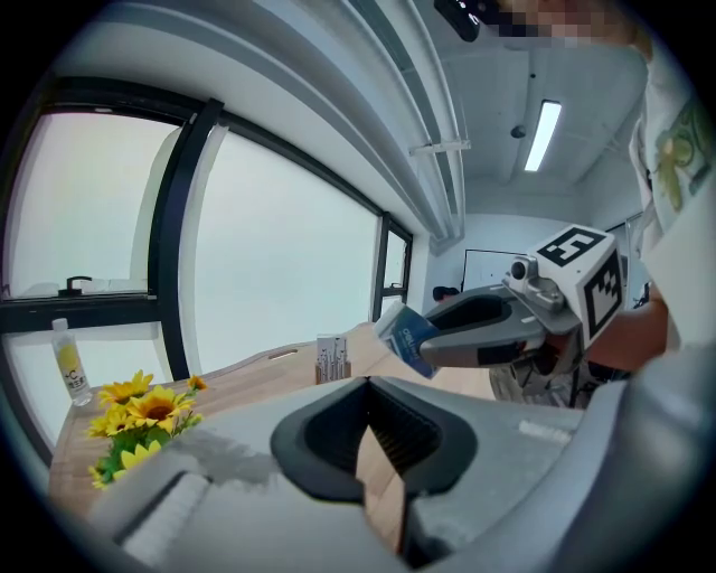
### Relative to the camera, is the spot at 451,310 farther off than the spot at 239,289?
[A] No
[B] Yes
[A]

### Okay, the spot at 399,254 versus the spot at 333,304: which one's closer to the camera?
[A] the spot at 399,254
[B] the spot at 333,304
[B]

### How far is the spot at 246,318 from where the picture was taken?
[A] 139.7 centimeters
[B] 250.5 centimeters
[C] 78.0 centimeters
[C]

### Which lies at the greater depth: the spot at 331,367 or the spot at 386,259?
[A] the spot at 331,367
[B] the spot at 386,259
[B]

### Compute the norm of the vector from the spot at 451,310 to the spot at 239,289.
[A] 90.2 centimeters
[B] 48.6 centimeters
[A]

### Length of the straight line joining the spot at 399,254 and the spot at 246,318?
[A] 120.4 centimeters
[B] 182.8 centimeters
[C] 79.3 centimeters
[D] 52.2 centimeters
[B]

